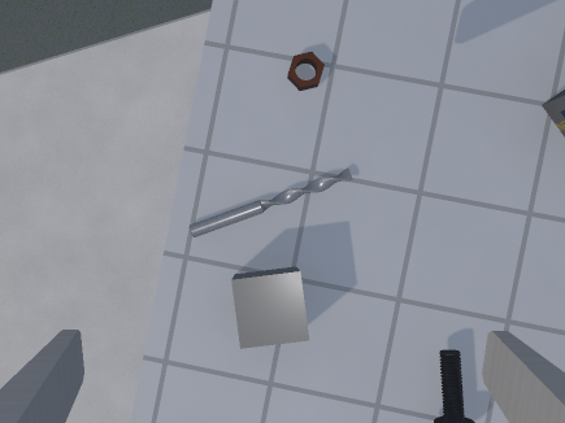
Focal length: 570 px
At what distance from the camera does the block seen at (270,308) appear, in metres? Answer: About 0.258 metres
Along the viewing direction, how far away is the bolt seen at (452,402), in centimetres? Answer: About 27.8 centimetres
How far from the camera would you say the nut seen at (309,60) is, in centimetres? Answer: About 28.7 centimetres
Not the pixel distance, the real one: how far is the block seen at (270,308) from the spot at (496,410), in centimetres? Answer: About 13.0 centimetres
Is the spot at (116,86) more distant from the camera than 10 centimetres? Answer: Yes
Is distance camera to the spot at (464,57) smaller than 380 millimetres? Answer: Yes
